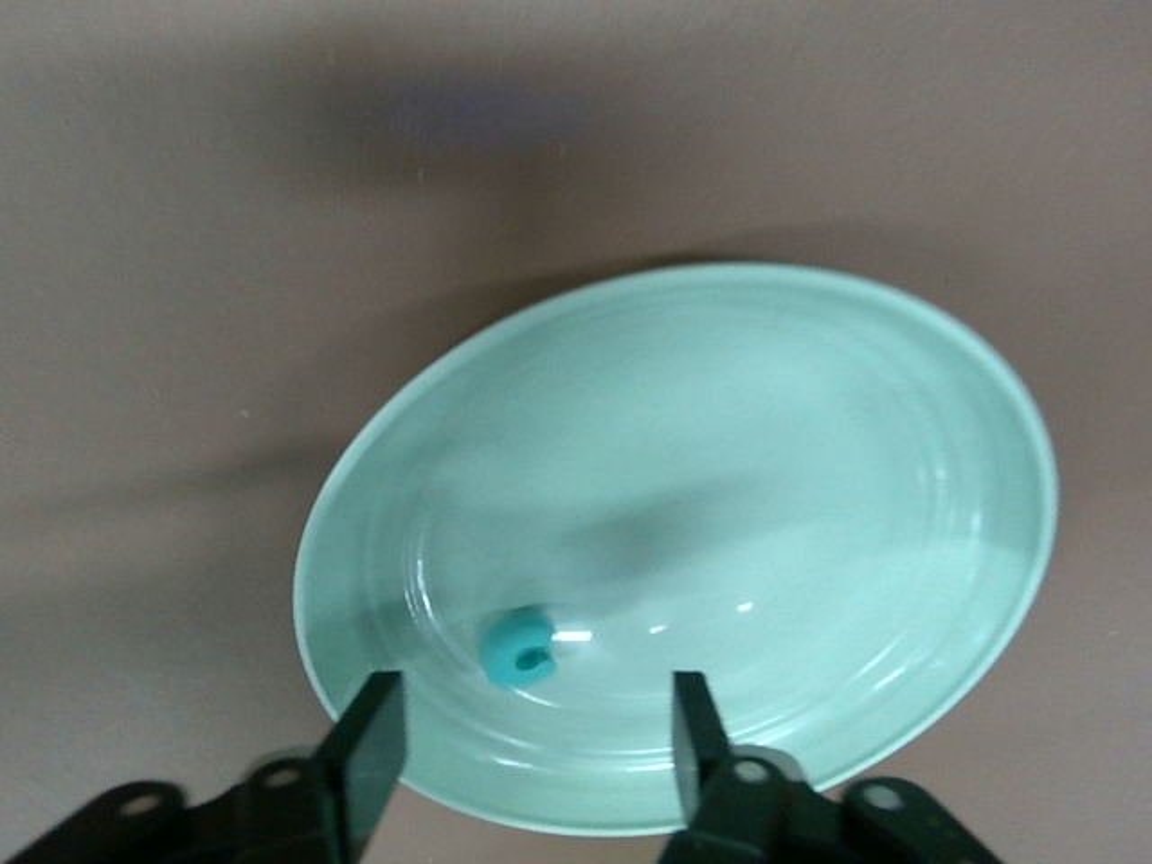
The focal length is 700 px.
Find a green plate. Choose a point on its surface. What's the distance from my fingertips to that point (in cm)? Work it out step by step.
Where the fingertips would meet: at (537, 703), depth ≈ 16.4 cm
Green plate: at (756, 450), depth ≈ 18.3 cm
Forward = object depth - fingertip depth = 18.3 - 16.4 = 1.9 cm
Right of the fingertips ≈ 5.6 cm
Down from the fingertips ≈ -5.9 cm
Total distance = √(forward² + right² + down²) = √(1.9² + 5.6² + (-5.9)²) = 8.4 cm
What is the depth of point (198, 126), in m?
0.134
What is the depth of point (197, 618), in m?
0.196
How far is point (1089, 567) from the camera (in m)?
0.227
